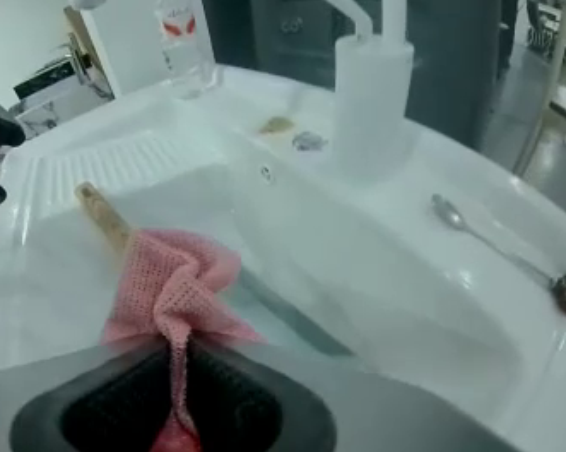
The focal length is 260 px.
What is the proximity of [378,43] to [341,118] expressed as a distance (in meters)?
0.070

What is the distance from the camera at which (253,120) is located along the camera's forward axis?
1.106 feet

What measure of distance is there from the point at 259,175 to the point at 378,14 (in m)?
0.399

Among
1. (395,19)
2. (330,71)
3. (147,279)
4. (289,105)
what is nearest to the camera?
(147,279)

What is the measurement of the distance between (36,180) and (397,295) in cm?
50.7

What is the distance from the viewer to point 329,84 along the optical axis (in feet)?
1.816

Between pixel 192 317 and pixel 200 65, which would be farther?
pixel 200 65

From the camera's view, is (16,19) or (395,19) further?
(16,19)

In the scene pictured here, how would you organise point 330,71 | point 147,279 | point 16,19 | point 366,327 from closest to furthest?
point 147,279 < point 366,327 < point 330,71 < point 16,19

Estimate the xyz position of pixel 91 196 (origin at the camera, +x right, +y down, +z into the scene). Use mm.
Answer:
(-242, -37, 266)

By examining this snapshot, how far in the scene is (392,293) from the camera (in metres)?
0.225

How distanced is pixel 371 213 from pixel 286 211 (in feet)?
0.367

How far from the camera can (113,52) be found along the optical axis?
0.371 m

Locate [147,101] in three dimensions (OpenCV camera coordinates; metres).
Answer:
(-0.248, -0.246, 0.418)

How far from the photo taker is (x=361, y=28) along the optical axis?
0.511 ft

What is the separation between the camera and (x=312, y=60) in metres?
0.541

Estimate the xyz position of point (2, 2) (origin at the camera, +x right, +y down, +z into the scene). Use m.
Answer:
(-2.897, -2.646, 1.108)

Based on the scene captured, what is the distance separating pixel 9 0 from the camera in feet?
3.793

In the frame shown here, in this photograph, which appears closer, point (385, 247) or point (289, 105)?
point (385, 247)

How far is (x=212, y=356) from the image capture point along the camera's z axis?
3.33 inches

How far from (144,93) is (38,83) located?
128.0cm

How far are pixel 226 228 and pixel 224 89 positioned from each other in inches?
9.60

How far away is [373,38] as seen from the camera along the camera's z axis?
0.160 meters
